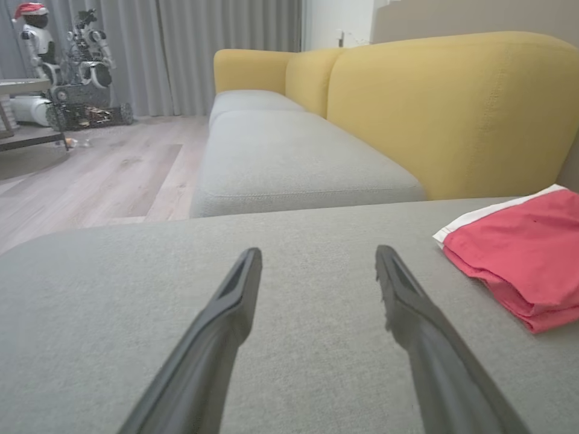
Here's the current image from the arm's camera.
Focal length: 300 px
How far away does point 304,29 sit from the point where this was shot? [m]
3.11
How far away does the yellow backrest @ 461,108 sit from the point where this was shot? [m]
0.64
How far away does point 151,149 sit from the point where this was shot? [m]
2.22
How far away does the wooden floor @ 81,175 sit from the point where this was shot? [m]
1.70
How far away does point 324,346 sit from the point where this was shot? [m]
0.23
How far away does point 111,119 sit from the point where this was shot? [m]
2.89
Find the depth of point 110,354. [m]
0.23
